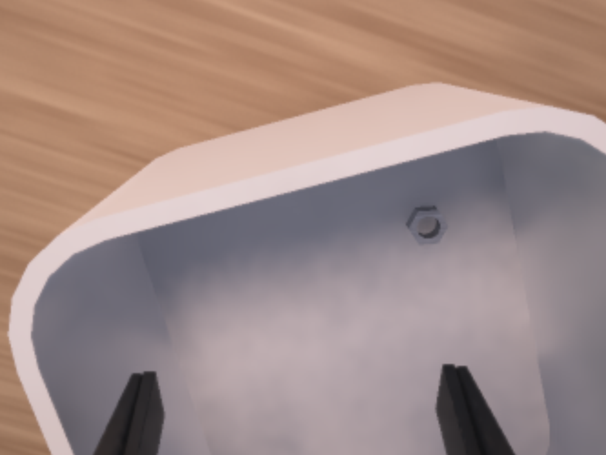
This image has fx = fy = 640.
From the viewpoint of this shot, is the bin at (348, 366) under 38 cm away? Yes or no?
Yes
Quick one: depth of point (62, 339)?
About 12.3 cm
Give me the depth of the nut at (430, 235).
About 18.1 cm
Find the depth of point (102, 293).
About 14.8 cm
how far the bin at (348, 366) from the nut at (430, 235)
About 4.8 cm
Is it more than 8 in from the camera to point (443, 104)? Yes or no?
No
